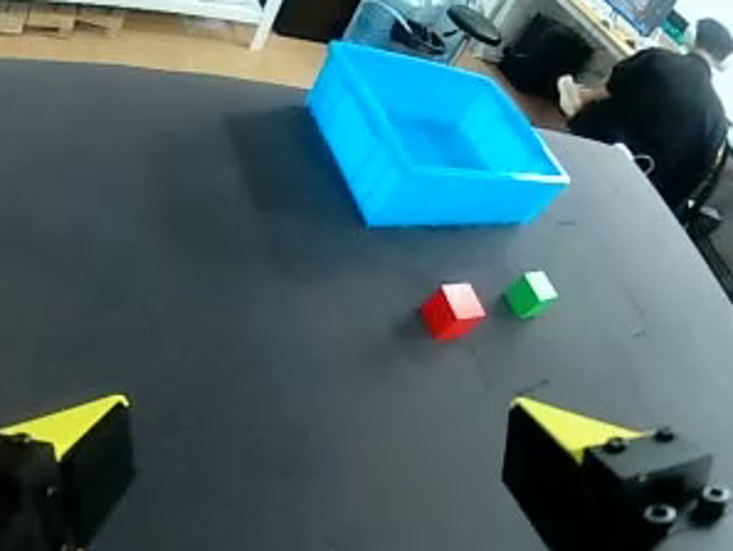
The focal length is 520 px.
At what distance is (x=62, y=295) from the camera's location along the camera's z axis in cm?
26.0

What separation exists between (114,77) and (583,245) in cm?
53.2

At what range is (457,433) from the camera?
0.335 m

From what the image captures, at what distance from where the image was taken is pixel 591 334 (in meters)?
0.482

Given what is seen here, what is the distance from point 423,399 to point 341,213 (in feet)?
0.533

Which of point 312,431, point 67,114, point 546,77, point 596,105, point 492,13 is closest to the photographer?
point 312,431

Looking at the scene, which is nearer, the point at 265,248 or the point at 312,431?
the point at 312,431

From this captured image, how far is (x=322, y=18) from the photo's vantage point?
2.044m

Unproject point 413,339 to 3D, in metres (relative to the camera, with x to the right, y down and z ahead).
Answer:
(0.034, 0.046, 0.369)

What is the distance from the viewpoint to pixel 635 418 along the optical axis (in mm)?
438

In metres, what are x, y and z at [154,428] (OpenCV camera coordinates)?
(-0.108, 0.082, 0.247)

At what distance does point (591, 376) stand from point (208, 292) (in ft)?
1.118

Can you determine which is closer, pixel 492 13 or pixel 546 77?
pixel 492 13

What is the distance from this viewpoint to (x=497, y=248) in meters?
0.490

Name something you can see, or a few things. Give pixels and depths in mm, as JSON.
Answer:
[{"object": "red cube", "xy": [452, 312], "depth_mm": 367}]

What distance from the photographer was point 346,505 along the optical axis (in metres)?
0.271

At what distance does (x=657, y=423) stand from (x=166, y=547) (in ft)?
1.481

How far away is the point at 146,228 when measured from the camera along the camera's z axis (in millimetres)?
316
